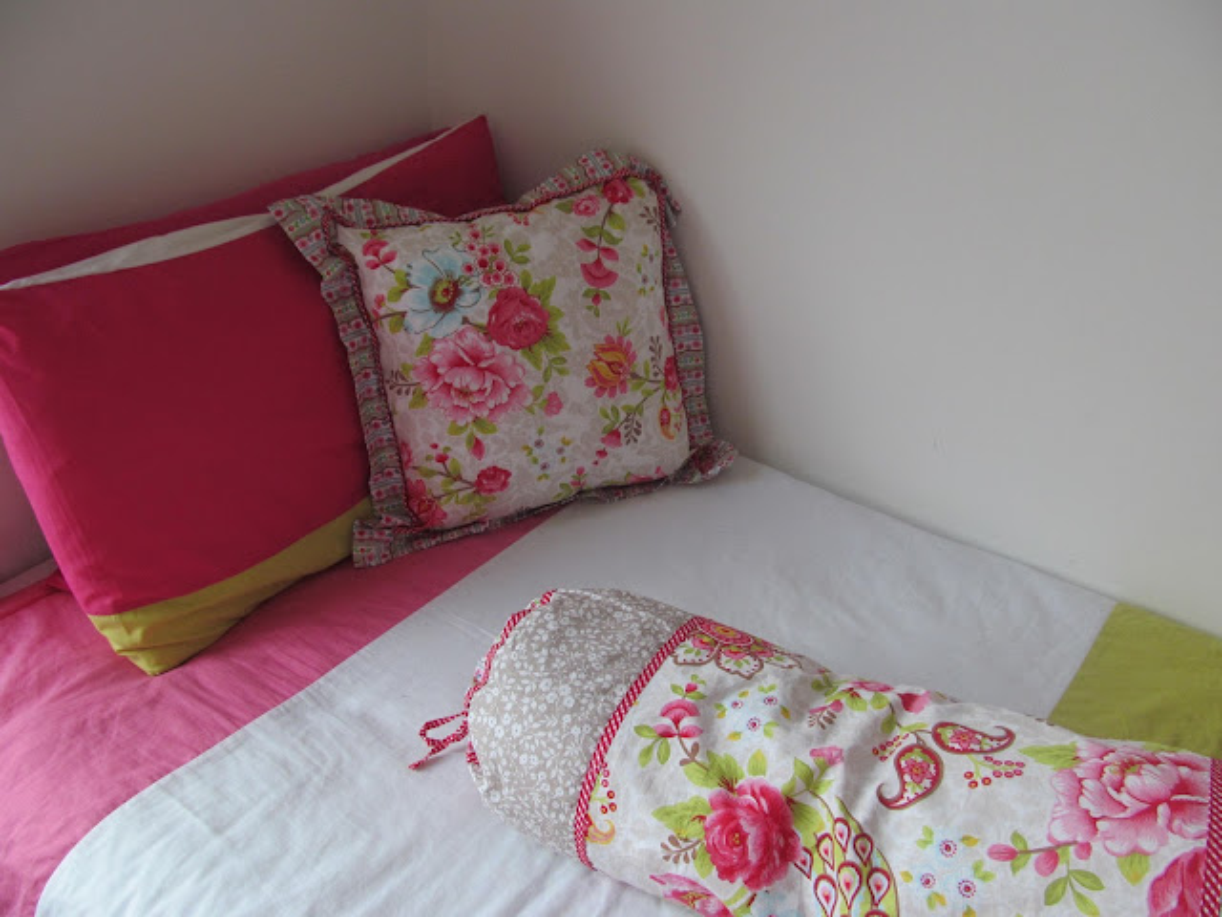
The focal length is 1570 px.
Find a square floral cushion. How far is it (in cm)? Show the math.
Pixel: (512, 350)
Edges: (348, 350), (699, 346)
Size in pixels = √((699 − 348)² + (350 − 346)²) = 351 px
Real size ≈ 42.0 cm
Distance from the camera = focal length × real size / size in pixels = 1570 × 42.0 / 351 = 187.9 cm
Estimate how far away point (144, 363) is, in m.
1.65
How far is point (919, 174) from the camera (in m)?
1.77
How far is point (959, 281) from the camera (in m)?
1.80
